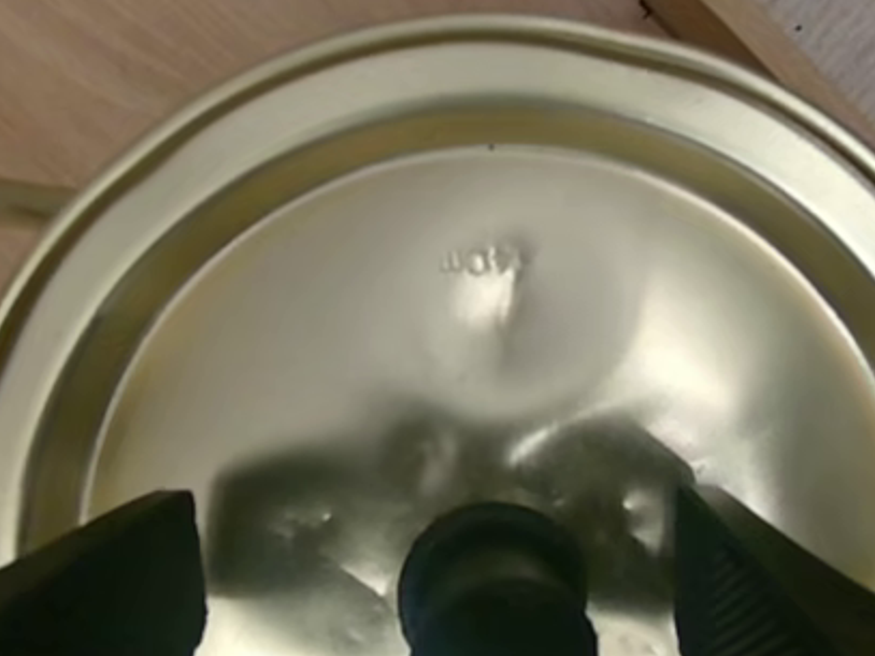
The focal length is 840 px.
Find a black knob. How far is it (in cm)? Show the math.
Pixel: (499, 626)
Endpoints: (406, 644), (587, 616)
Size in the image = √((587 − 406)² + (644 − 616)²) = 183 px
Physical size ≈ 2.2 cm
Depth = focal length × physical size / size in the image = 840 × 2.2 / 183 = 10.1 cm
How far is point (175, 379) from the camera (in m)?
0.128
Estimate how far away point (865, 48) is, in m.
0.191
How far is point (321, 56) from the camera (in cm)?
12.2
